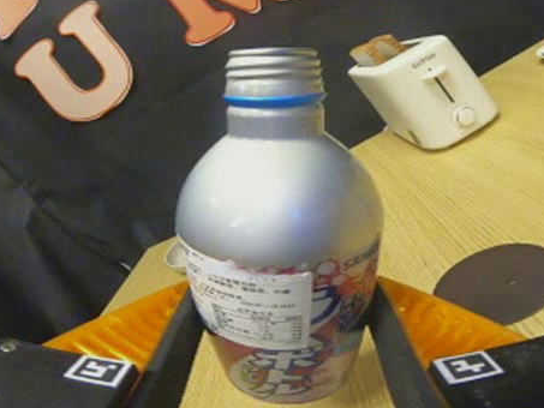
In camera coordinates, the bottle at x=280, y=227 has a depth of 9.3 cm.
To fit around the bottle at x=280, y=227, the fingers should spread 5.7 cm.
